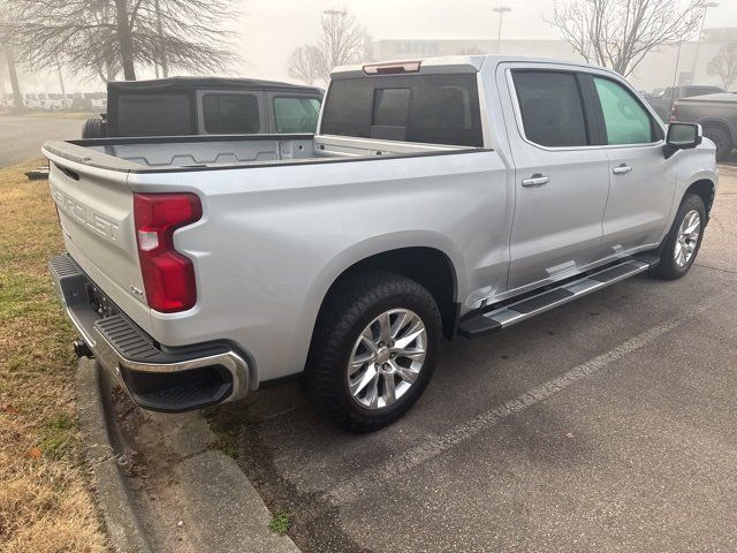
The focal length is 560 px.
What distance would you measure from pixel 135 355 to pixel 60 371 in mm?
1542

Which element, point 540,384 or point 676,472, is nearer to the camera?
point 676,472

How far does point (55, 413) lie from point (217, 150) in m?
2.00

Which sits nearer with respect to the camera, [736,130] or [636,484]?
[636,484]

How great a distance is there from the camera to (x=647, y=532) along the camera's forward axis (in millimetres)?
2346

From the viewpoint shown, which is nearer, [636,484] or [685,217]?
[636,484]

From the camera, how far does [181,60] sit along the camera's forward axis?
1492 centimetres

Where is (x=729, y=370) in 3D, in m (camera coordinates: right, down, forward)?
(2.37, 0.62, 3.69)

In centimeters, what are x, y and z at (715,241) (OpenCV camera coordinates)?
(421, -43, 682)

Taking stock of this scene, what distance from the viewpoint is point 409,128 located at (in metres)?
3.61

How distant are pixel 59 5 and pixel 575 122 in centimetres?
1392

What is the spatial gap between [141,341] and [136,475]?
81 cm

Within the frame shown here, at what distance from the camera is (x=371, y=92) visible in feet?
12.8

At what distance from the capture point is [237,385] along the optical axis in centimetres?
234

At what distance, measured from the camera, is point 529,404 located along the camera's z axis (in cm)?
329

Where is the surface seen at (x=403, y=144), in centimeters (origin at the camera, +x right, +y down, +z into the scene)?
(22, -84, 357)

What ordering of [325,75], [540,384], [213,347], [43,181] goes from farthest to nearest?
1. [325,75]
2. [43,181]
3. [540,384]
4. [213,347]

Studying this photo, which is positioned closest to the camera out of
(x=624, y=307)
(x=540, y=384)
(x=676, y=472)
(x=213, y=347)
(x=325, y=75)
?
(x=213, y=347)

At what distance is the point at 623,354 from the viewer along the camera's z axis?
12.8ft

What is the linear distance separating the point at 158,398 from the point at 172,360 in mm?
215

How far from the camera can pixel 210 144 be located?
3.92m

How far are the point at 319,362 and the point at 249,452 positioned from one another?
2.17 ft

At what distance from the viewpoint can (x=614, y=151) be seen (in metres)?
3.93
